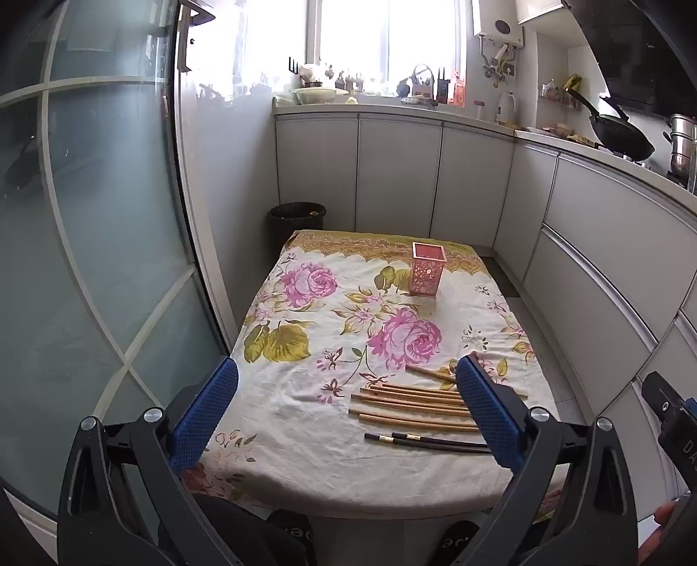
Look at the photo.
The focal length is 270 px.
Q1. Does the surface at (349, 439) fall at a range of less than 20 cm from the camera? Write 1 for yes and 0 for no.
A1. 0

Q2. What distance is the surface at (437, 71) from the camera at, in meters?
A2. 1.34 m

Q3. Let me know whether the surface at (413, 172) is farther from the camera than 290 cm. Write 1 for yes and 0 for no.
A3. 0

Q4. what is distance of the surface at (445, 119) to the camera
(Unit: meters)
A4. 1.04 m

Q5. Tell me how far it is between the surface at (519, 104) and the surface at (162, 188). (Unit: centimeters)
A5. 202 cm

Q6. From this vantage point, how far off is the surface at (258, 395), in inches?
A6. 15 in

